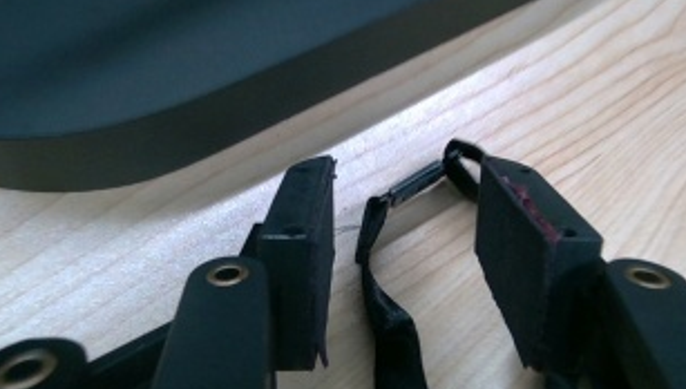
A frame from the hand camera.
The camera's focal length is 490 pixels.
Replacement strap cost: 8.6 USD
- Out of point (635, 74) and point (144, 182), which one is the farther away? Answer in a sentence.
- Given point (635, 74) and point (144, 182), the farther one from the lens is point (635, 74).
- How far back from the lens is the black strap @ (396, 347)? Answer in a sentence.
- By my estimate, the black strap @ (396, 347) is 0.116 m from the camera.
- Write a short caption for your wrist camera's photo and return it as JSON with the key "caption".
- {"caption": "A black strap between two gripper fingers above a light wood-grain surface"}
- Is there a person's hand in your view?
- No, there is no hand in view.
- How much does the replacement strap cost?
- The replacement strap costs 8.6 USD.
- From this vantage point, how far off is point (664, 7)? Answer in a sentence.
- Point (664, 7) is at a depth of 0.173 m.
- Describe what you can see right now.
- Two black gripper fingers reach over a light wood-grain surface, with a thin black strap between them and a large dark object with a curved edge behind.
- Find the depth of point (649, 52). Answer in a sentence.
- In this image, the depth of point (649, 52) is roughly 0.164 m.
